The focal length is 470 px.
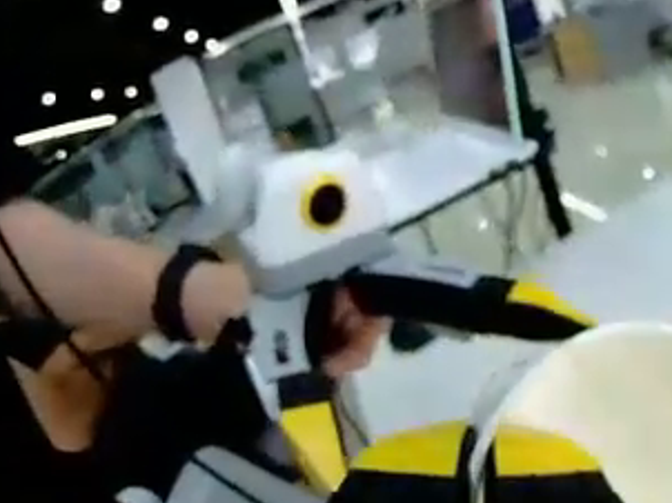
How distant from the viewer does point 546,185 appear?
723 mm

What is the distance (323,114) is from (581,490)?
5697 millimetres

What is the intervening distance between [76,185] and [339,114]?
3594 mm

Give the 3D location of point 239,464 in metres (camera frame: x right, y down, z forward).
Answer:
(-0.078, 0.151, 0.314)

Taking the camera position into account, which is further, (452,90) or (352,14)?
(352,14)

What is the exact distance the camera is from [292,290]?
0.808 ft

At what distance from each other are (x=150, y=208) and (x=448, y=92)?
5.592m

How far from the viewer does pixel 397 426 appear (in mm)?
458

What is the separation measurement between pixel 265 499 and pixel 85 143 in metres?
6.296

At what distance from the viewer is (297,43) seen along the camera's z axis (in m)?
5.308

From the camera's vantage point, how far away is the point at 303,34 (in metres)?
5.281

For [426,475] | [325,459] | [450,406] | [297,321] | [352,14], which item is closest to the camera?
[426,475]

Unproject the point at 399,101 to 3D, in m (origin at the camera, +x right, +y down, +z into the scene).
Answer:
(0.671, -1.684, 5.096)

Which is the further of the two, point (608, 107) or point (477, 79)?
point (608, 107)

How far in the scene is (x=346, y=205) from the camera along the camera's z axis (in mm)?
241

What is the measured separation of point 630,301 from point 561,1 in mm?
5216

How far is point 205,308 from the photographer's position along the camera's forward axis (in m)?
0.311

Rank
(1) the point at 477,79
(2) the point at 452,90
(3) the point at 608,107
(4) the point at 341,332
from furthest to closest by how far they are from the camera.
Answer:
(3) the point at 608,107
(2) the point at 452,90
(1) the point at 477,79
(4) the point at 341,332

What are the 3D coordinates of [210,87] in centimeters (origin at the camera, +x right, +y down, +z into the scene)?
(-163.6, -192.7, 545.7)

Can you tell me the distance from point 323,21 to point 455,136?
16.927 ft

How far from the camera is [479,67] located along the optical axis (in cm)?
57.9

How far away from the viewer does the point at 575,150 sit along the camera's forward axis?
10.189 ft

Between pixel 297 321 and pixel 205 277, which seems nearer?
pixel 297 321
